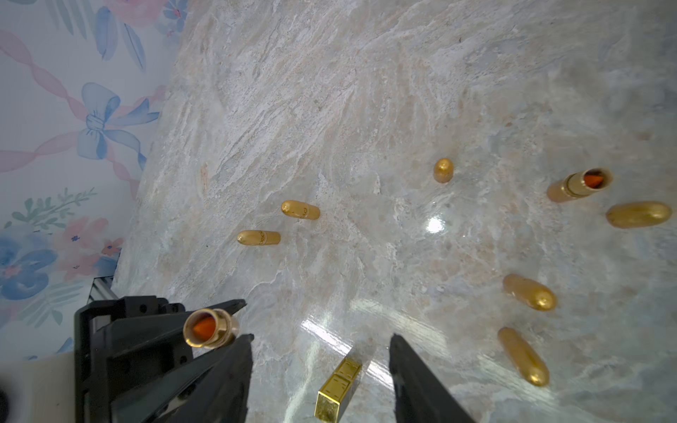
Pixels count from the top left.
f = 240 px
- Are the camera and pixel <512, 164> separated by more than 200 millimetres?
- yes
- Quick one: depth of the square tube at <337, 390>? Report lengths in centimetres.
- 23.3 centimetres
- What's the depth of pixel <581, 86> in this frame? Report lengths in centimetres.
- 22.2 centimetres
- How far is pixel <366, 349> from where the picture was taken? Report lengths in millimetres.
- 281 millimetres
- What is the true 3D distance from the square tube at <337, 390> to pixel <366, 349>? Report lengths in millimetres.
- 62 millimetres
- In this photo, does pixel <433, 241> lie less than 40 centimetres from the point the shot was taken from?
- yes
